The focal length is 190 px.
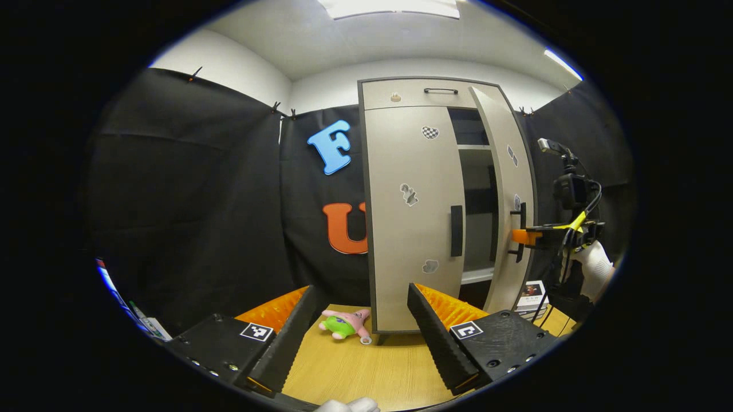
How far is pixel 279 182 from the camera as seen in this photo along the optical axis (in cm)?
100.5

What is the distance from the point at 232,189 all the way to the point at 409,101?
82.5cm

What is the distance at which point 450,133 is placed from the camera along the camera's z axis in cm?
42.3

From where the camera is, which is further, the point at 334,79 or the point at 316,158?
the point at 334,79

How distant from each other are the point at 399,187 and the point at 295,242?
781 mm

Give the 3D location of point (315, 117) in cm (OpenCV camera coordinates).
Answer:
(-30.8, -67.3, 100.5)

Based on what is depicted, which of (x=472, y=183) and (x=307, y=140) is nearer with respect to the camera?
(x=472, y=183)

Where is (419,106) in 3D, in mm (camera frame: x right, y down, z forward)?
(161, -342, 437)

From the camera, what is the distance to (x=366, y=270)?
0.964 metres

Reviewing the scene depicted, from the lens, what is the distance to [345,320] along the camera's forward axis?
59.5 centimetres

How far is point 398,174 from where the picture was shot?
0.452 meters

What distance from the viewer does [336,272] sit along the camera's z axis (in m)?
0.980

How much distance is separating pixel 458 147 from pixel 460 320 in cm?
48.7

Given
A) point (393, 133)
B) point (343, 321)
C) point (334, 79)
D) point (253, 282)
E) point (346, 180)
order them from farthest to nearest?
point (334, 79), point (346, 180), point (253, 282), point (343, 321), point (393, 133)

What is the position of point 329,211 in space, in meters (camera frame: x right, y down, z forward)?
(-0.188, 0.011, 0.985)

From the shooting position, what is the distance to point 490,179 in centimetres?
64.9

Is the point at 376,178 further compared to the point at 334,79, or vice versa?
the point at 334,79

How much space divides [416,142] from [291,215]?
827 mm

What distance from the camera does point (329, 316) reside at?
0.667m

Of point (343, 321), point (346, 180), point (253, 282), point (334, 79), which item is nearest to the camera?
point (343, 321)

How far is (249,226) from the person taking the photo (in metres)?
0.764

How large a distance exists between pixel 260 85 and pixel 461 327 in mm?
1892

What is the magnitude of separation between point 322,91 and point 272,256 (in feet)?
5.471
